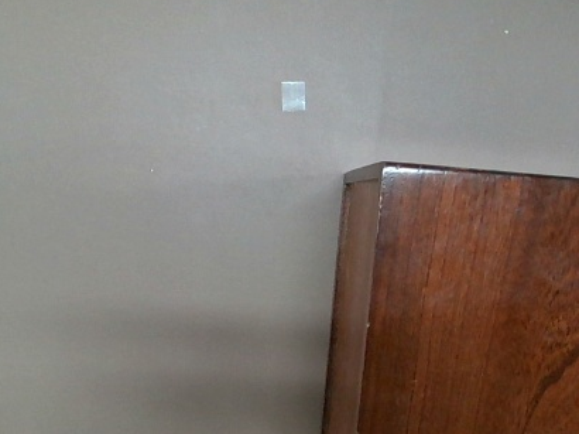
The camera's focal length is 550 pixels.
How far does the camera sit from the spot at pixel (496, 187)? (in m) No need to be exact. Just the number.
0.38
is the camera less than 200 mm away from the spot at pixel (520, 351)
No.
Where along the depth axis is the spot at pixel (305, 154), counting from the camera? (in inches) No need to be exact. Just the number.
23
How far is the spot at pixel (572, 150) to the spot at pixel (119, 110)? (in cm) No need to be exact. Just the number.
48
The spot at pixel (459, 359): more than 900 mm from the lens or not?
No.
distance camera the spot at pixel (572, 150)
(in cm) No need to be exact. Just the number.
59
